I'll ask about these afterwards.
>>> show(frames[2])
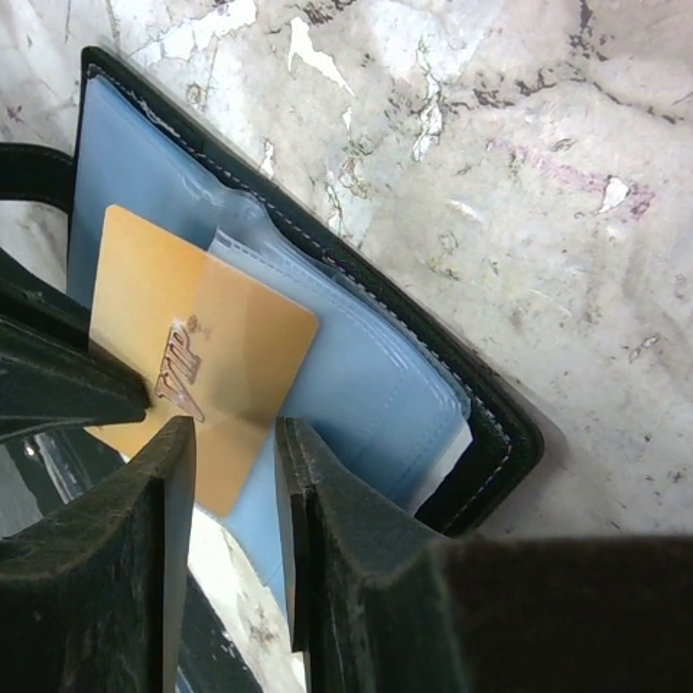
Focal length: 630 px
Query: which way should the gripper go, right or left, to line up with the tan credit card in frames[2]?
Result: Left
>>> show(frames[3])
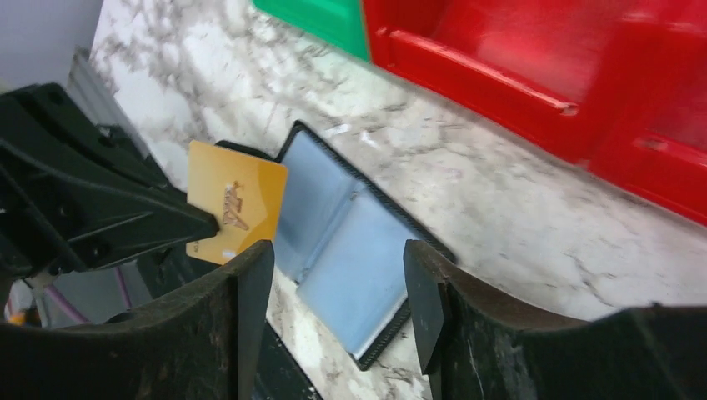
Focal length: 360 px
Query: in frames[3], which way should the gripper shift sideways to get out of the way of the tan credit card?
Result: Right
